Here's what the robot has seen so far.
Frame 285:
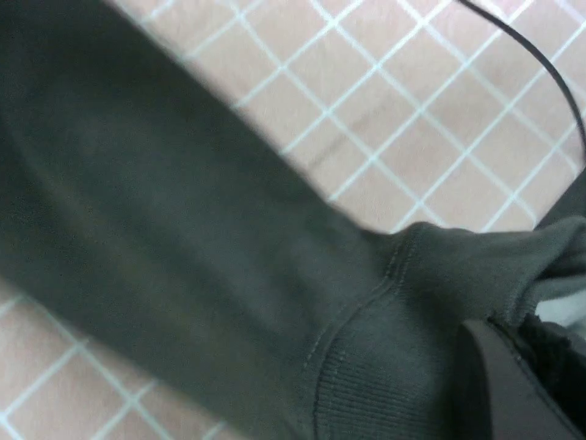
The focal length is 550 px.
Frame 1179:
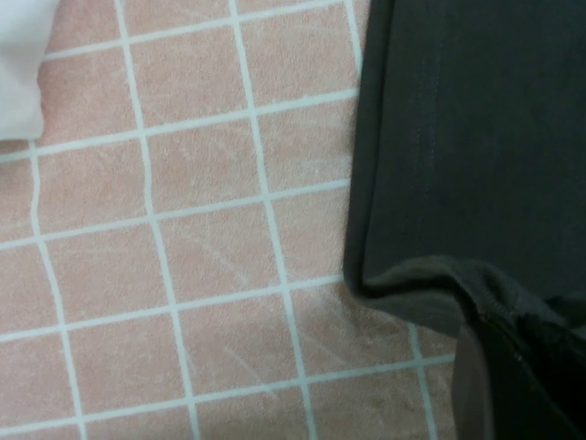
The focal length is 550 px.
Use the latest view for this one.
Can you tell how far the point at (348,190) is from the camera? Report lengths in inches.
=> Roughly 9.0 inches
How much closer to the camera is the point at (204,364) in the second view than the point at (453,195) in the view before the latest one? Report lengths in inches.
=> 4.2 inches
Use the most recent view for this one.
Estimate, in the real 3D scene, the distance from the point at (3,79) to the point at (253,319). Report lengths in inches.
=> Roughly 5.0 inches
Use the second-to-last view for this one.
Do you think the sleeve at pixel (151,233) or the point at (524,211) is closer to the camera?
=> The sleeve at pixel (151,233)
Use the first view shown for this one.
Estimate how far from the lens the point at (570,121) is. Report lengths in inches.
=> Roughly 14.4 inches
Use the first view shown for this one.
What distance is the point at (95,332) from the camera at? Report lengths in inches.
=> Roughly 11.1 inches
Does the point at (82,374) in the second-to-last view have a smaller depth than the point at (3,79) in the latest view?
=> Nope
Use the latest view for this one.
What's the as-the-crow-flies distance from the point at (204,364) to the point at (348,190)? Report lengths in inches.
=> Roughly 3.7 inches
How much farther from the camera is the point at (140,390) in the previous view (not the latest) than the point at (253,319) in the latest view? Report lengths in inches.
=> 2.0 inches
